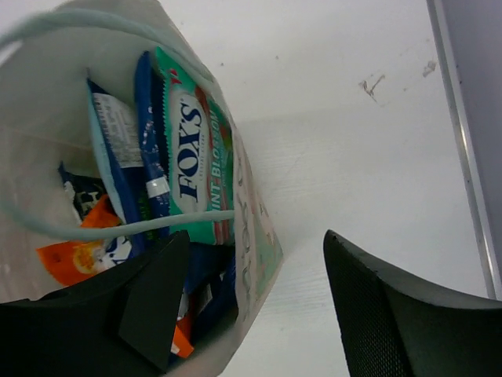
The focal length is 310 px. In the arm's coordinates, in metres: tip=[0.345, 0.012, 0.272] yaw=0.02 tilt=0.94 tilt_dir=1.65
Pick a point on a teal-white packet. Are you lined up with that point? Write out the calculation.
Teal-white packet: at (192, 148)
Spot straight below the gripper: (272, 219)
Gap right in the picture ≈ -0.054 m
Gap up in the picture ≈ 0.057 m
Picture right, in the arm's axes = (cos(yaw), sin(yaw)) = (cos(0.02), sin(0.02)) = (1.000, 0.020)
Picture up, in the arm's axes = (-sin(yaw), cos(yaw)) = (-0.020, 1.000)
Move = gap right × picture right + gap up × picture up = -0.054 × (1.000, 0.020) + 0.057 × (-0.020, 1.000) = (-0.055, 0.056) m
Goal = tip + move = (0.345, 0.012) + (-0.055, 0.056) = (0.290, 0.068) m
Distance to move = √((-0.055)² + 0.056²) = 0.078 m
Lined up (within 0.02 m)? 0.078 ≥ 0.02, so no
